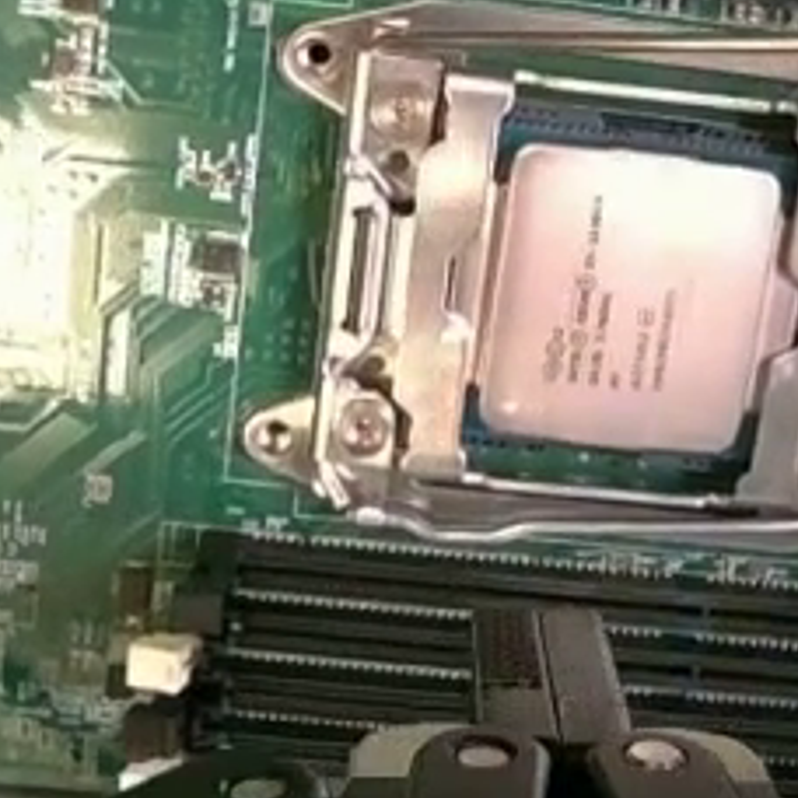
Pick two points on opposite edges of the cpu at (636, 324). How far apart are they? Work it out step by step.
True size ~ 4.3 cm
Endpoints: (620, 451), (660, 152)
Size in pixels = sqrt((660 - 620)**2 + (451 - 152)**2) = 302 px
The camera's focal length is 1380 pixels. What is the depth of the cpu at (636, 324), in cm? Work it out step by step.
Depth = focal length * true size / size in pixels = 1380 * 4.3 / 302 = 19.6 cm
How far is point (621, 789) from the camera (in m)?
0.102
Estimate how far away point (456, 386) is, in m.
0.196
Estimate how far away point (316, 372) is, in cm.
19.9
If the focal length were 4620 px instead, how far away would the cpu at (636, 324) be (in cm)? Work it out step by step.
Depth = focal length * true size / size in pixels = 4620 * 4.3 / 302 = 65.8 cm
